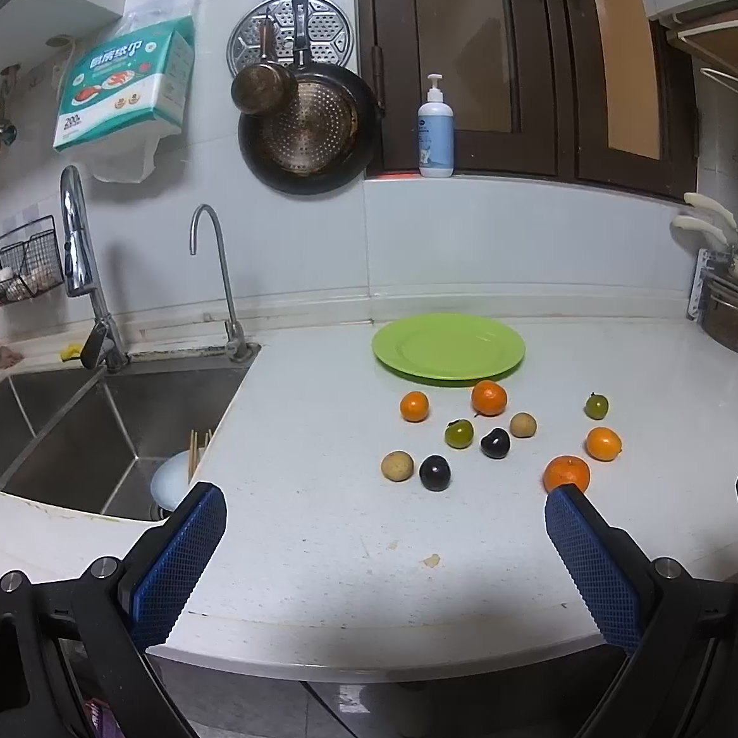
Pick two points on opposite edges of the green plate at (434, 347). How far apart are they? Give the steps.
Actual span ≈ 21.6 cm
Edges: (372, 347), (524, 347)
Apparent span = 524 - 372 = 152 px
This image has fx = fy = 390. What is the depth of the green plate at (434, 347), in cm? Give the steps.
Distance from the camera = focal length × actual span / apparent span = 390 × 21.6 / 152 = 55.4 cm
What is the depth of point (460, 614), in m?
0.222
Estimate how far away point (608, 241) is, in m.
0.625
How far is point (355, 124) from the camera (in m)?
0.493
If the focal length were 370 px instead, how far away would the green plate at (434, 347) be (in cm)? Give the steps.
Distance from the camera = focal length × actual span / apparent span = 370 × 21.6 / 152 = 52.6 cm
